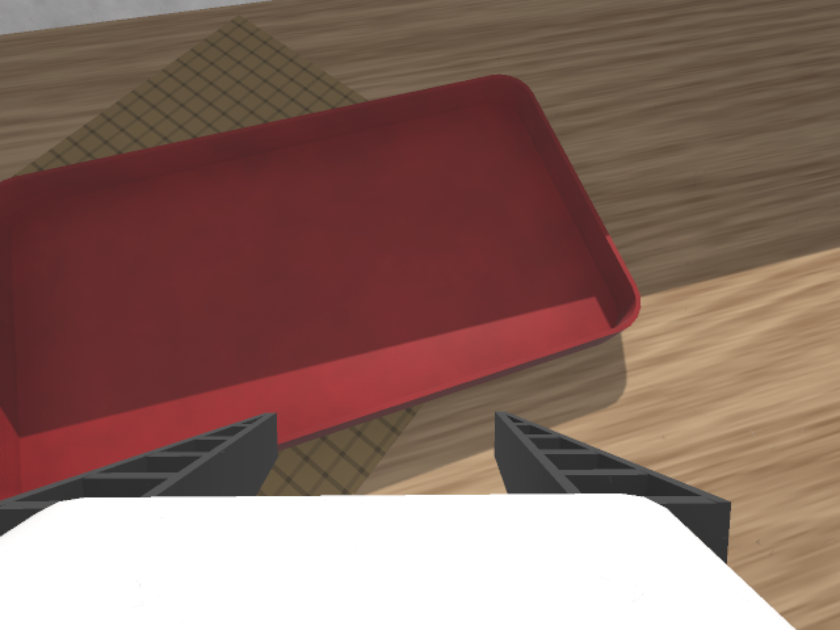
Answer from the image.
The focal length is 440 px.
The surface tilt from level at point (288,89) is 0 deg.
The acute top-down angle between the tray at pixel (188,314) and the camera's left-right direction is 19 deg.
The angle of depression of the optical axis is 70 deg.
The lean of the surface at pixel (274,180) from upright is 90 deg.
